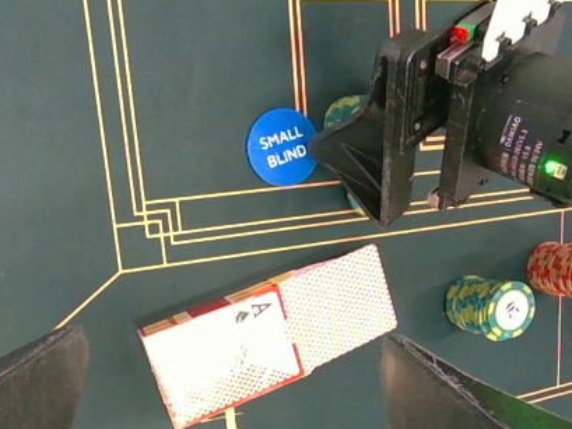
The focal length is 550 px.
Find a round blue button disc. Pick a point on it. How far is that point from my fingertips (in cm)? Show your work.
Where the fingertips would meet: pixel (230, 345), depth ≈ 14.9 cm
Round blue button disc: pixel (277, 153), depth ≈ 34.9 cm
Ahead = object depth - fingertip depth = 34.9 - 14.9 = 20.0 cm
Right of the fingertips ≈ 2.3 cm
Down from the fingertips ≈ -9.9 cm
Distance = sqrt(ahead^2 + right^2 + down^2) = sqrt(20.0^2 + 2.3^2 + (-9.9)^2) = 22.4 cm
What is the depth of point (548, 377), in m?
0.46
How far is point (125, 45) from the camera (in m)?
0.31
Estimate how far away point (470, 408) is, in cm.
9.3
